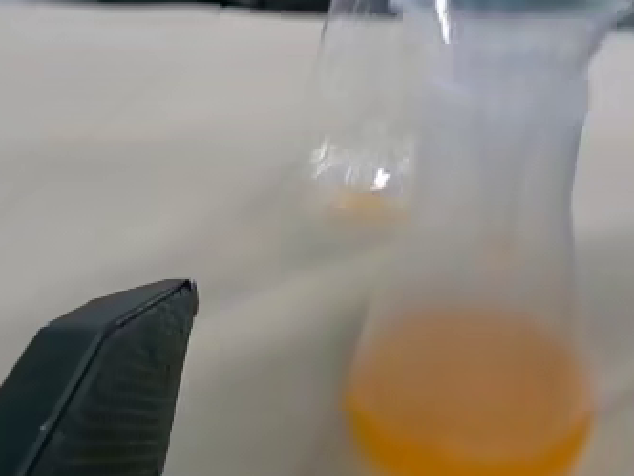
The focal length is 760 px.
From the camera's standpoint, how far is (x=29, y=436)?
0.06 metres

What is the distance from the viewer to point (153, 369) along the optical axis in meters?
0.09

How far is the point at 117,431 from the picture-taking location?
0.07 meters

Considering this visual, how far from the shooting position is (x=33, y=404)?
67 millimetres

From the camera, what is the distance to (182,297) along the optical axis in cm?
9.4

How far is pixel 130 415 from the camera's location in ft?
0.26

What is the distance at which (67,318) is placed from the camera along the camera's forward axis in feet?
0.27

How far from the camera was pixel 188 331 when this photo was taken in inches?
3.92

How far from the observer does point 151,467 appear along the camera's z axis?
0.09 m
